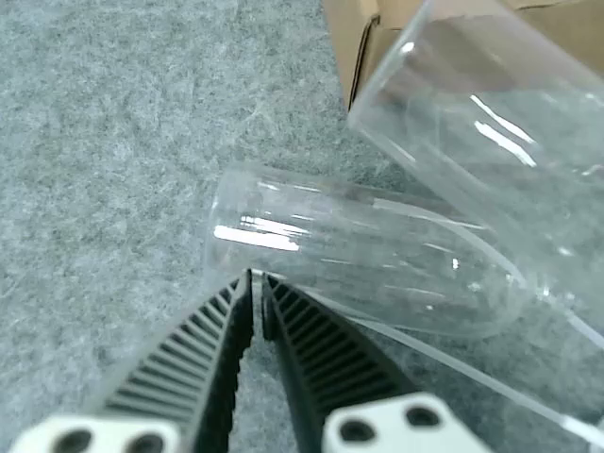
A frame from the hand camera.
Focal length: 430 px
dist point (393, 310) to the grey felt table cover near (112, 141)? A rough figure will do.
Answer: 12 cm
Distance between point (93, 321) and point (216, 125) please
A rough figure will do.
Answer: 8 cm
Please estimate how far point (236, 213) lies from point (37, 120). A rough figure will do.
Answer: 8 cm
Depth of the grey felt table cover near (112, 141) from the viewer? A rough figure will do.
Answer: 16 cm
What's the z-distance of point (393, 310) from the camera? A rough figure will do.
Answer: 15 cm
